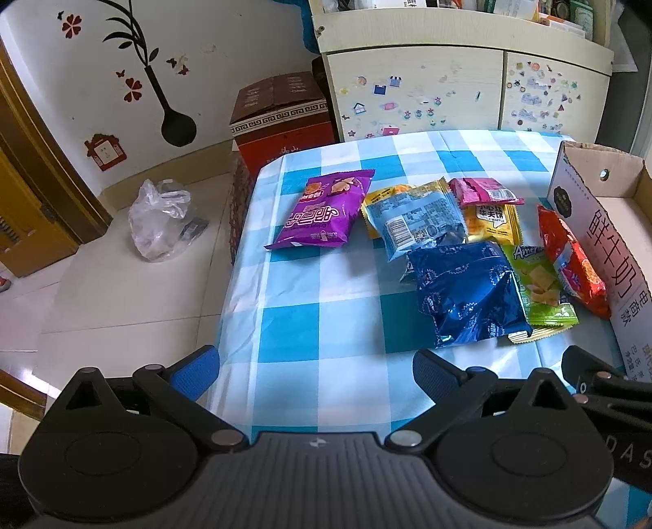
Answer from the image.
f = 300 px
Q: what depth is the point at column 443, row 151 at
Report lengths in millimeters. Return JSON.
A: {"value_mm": 370}
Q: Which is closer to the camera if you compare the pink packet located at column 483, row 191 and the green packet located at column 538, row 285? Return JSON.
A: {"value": "green packet"}
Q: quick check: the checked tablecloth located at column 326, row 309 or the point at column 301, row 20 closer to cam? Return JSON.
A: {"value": "checked tablecloth located at column 326, row 309"}
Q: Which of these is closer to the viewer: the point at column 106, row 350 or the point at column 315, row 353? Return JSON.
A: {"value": "point at column 315, row 353"}
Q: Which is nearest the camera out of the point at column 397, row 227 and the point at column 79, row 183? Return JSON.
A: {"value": "point at column 397, row 227"}
